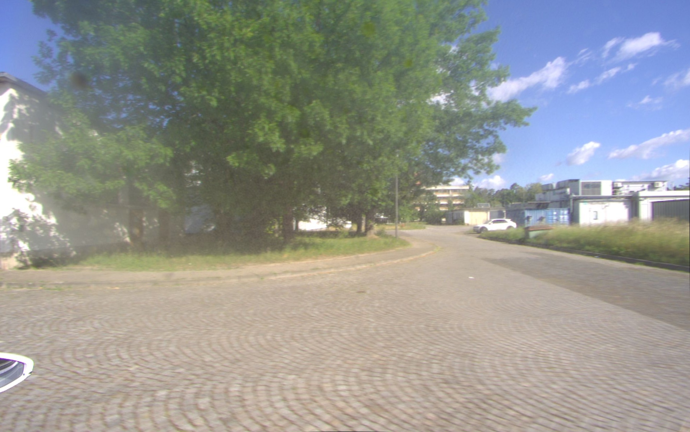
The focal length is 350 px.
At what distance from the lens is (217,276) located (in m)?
9.57

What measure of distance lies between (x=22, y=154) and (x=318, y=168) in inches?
362

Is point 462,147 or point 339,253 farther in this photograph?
point 462,147

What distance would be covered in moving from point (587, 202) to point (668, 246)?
30495mm

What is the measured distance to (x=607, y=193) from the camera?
39.4m

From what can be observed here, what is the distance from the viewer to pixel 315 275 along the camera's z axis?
406 inches

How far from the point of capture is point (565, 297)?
695cm

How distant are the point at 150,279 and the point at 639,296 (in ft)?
36.4

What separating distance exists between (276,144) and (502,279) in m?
6.72

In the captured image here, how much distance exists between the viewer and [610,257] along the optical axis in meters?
15.1

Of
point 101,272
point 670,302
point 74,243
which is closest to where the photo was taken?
point 670,302

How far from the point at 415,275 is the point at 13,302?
9164mm

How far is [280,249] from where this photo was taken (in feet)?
46.4

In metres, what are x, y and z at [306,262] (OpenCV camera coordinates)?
(-1.40, 1.37, 12.54)

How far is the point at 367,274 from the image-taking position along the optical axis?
1065 cm

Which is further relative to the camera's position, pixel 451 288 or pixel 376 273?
pixel 376 273

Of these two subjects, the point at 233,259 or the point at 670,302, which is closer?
the point at 670,302

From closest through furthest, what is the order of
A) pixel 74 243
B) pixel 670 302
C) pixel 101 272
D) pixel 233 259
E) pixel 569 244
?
pixel 670 302
pixel 101 272
pixel 233 259
pixel 74 243
pixel 569 244

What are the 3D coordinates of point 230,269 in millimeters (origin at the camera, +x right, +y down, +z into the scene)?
(-3542, 1396, 10911)

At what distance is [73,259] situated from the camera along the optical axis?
1178 centimetres

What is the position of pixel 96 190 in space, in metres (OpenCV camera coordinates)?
(-6.26, -0.77, 8.88)

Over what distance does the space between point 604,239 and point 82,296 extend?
2034 cm

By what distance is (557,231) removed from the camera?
72.9 feet
